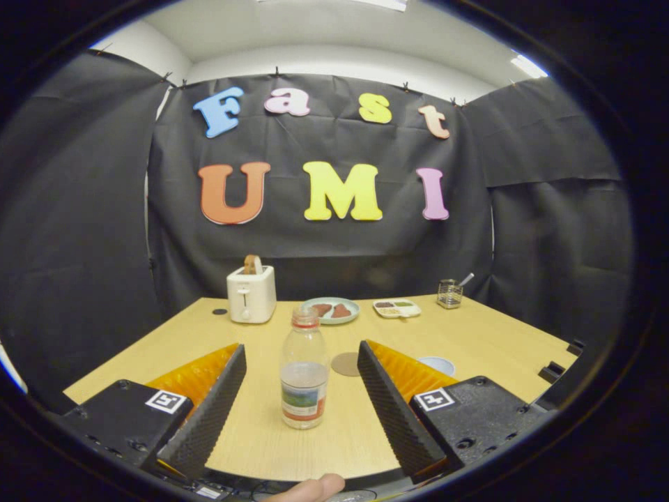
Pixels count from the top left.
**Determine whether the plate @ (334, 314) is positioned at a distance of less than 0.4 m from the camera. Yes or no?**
No

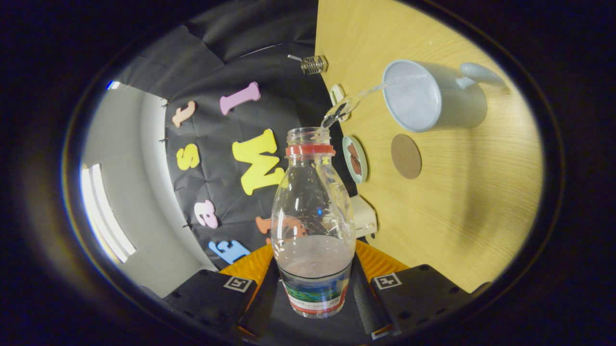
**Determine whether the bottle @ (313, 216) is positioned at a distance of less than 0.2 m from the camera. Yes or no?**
Yes

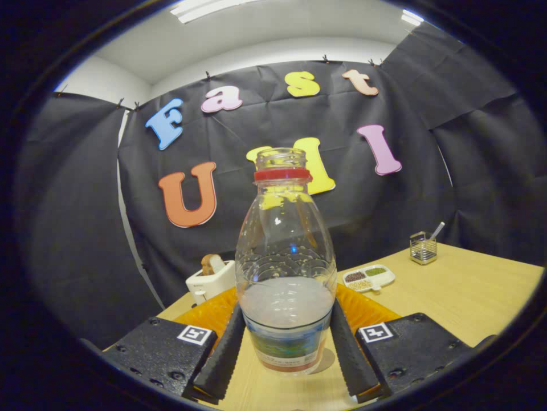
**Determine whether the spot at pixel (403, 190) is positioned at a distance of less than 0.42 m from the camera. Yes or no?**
No

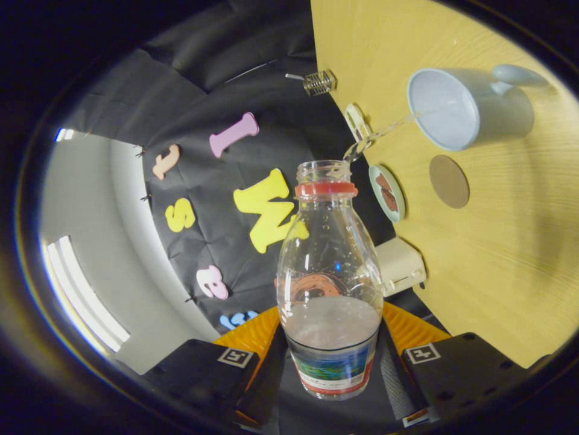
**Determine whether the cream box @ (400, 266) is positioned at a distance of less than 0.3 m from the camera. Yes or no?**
No

